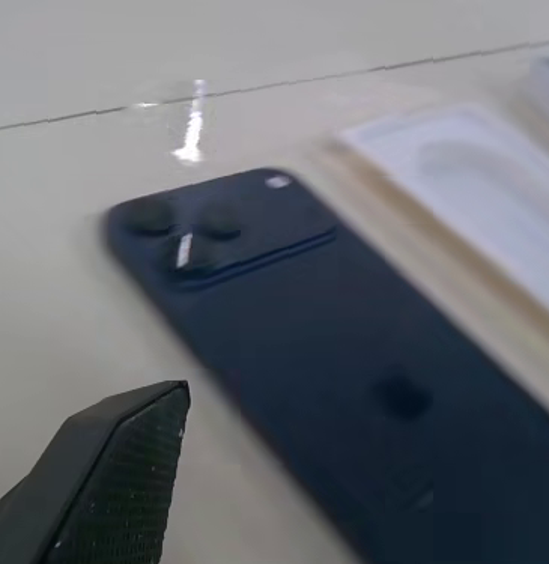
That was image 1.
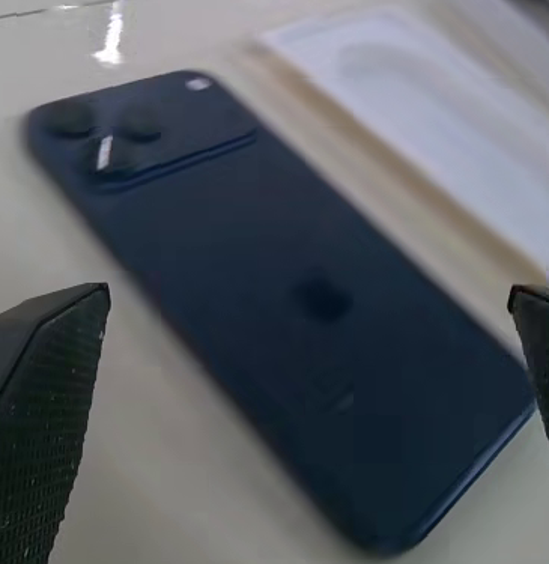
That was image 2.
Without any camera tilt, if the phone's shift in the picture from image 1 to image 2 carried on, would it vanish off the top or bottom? top
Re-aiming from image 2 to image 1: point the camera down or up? up
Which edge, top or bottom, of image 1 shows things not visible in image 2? top
